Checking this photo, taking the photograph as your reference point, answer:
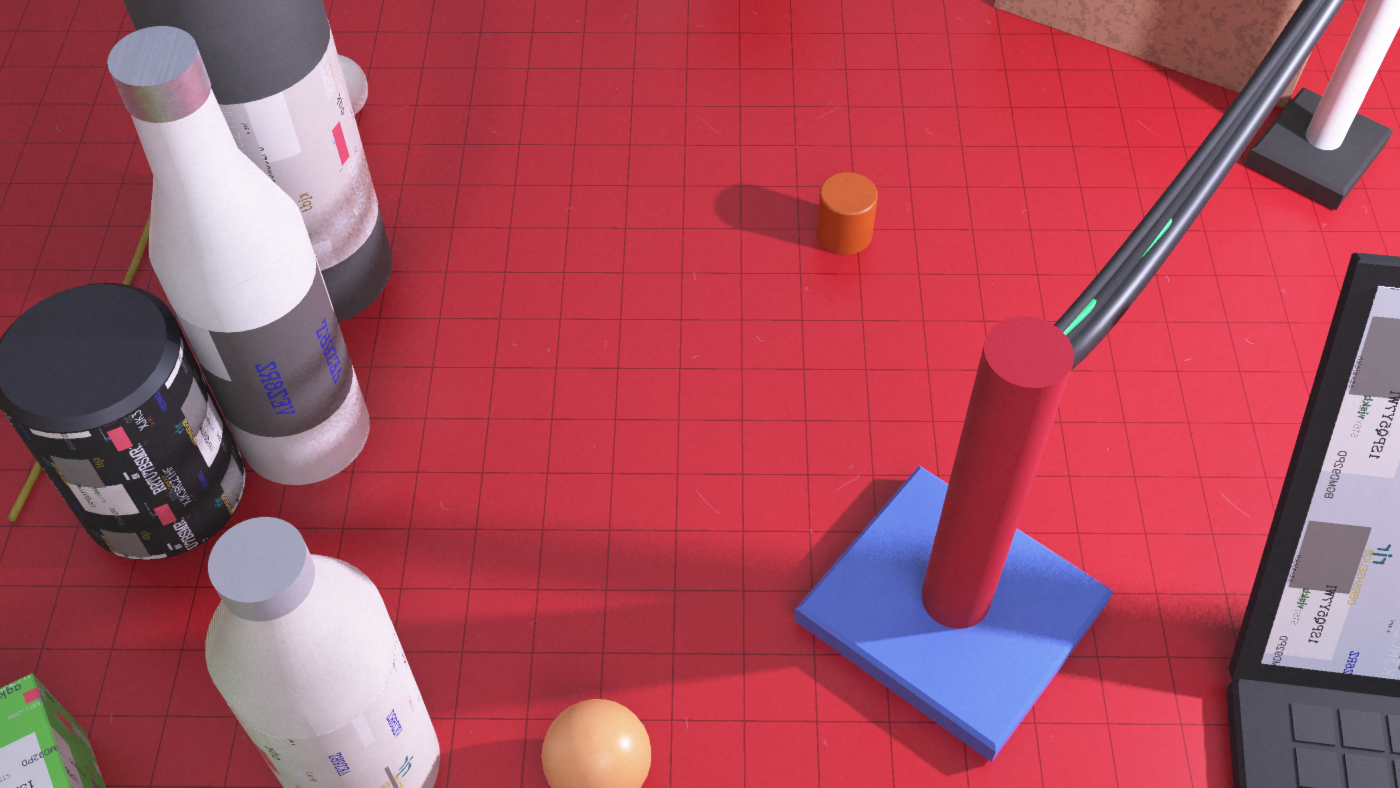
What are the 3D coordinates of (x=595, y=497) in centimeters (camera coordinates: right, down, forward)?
(-4.8, 4.7, 66.8)

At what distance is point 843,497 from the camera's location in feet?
2.188

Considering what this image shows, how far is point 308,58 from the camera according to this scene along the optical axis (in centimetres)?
60.8

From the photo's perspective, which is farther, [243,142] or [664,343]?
[664,343]

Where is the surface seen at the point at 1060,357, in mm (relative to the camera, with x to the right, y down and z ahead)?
(117, -12, 477)

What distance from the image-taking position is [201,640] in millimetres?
628

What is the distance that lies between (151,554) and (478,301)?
19.7cm

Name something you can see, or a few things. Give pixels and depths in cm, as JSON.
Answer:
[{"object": "ball", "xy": [596, 747], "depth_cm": 55.5}, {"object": "bottle", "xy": [239, 271], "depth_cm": 55.6}]

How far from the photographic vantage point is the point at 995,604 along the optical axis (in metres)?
0.619

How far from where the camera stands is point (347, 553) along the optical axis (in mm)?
652

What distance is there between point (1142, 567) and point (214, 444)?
406 millimetres

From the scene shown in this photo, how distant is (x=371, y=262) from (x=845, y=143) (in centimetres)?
26.2

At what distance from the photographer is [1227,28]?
78.9 cm

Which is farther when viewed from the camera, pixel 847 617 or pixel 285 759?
pixel 847 617

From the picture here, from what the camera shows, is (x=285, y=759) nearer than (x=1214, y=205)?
Yes

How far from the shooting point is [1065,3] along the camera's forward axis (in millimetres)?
830

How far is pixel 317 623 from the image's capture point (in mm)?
470

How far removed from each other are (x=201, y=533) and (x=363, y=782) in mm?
166
